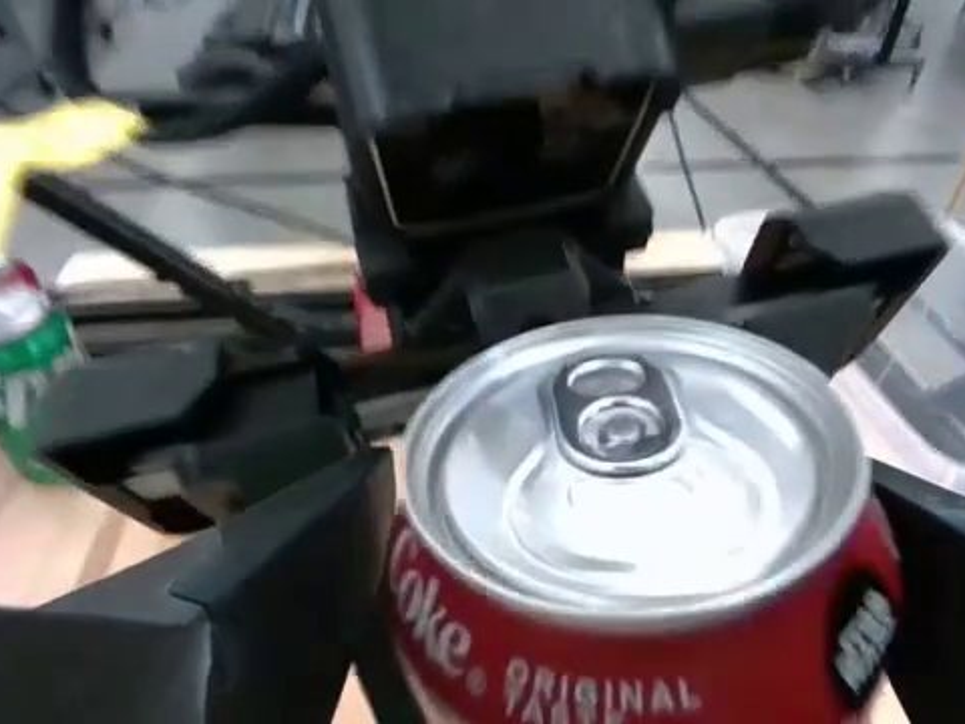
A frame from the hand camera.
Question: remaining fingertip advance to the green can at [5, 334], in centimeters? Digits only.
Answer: 25.4

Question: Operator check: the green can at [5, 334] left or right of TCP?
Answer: left

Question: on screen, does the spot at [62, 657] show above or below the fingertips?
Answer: below

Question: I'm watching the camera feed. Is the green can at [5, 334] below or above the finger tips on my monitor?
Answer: above

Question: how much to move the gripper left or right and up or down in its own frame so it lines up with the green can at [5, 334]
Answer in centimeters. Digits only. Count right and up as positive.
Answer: [-31.9, -5.5]

